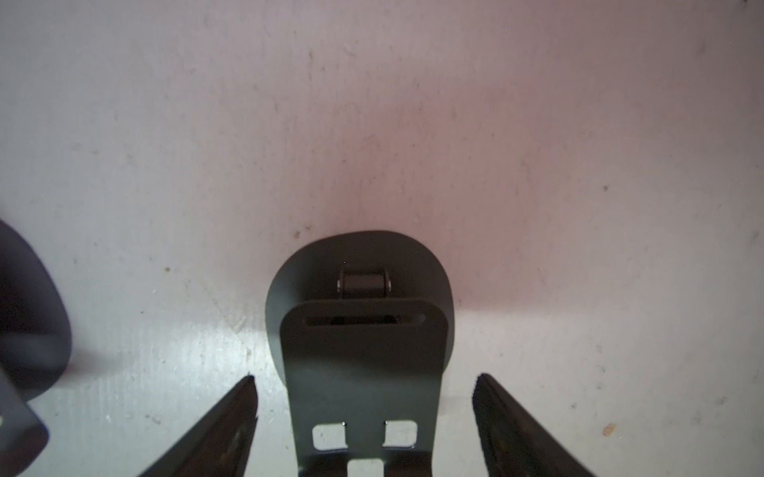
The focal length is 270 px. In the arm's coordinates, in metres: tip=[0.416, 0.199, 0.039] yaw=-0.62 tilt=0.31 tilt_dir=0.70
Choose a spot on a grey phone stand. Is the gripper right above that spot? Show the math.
Grey phone stand: pixel (363, 350)
Going straight down, the gripper lands at: (370, 388)
Gap right in the picture ~ -0.003 m
Gap up in the picture ~ 0.015 m
Picture right, in the arm's axes = (cos(yaw), sin(yaw)) = (cos(-0.62), sin(-0.62)) = (0.814, -0.581)
Picture up, in the arm's axes = (-sin(yaw), cos(yaw)) = (0.581, 0.814)
Move = gap right * picture right + gap up * picture up = -0.003 * (0.814, -0.581) + 0.015 * (0.581, 0.814) = (0.006, 0.014) m
Target = tip + move = (0.416, 0.199) + (0.006, 0.014) = (0.422, 0.213) m
Distance to move = sqrt(0.006**2 + 0.014**2) = 0.015 m
Lined up (within 0.02 m)? 0.015 < 0.02, so yes
